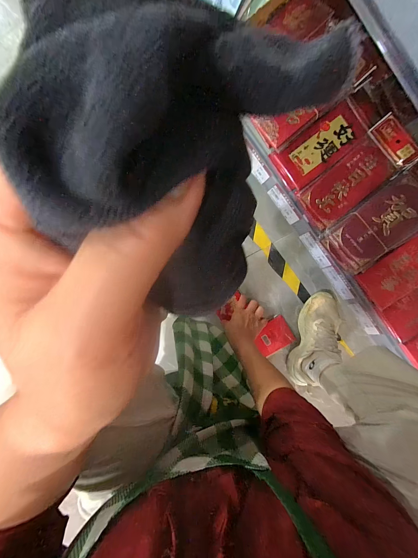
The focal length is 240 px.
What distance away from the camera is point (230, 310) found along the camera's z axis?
0.67 meters

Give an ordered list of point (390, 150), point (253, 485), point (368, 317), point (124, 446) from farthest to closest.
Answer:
point (368, 317), point (390, 150), point (124, 446), point (253, 485)

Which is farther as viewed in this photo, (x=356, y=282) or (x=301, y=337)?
(x=301, y=337)

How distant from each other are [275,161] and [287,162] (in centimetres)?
2.4

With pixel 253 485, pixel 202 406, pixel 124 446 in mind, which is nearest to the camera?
pixel 253 485

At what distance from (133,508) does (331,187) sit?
56.0cm

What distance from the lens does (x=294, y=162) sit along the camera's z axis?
47.8 cm

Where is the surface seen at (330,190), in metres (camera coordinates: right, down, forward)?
(0.246, -0.179, 0.475)

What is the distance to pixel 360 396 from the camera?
1.295ft

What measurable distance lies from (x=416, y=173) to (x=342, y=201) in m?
0.13

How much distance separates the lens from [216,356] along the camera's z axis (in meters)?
0.60

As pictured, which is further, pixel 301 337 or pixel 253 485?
pixel 301 337

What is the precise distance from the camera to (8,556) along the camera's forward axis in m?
0.16

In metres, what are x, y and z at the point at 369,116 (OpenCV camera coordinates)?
(0.305, -0.309, 0.447)

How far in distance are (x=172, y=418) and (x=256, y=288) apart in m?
0.43

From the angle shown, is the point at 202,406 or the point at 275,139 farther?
the point at 275,139

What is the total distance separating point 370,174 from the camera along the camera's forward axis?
0.46 meters

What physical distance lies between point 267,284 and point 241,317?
5.53 inches

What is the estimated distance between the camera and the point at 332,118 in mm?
458

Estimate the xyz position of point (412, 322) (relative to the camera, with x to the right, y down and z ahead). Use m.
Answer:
(0.431, 0.092, 0.498)

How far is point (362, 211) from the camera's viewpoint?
1.506 feet

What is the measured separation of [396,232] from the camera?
44.2 centimetres

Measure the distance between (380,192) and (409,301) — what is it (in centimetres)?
23.3
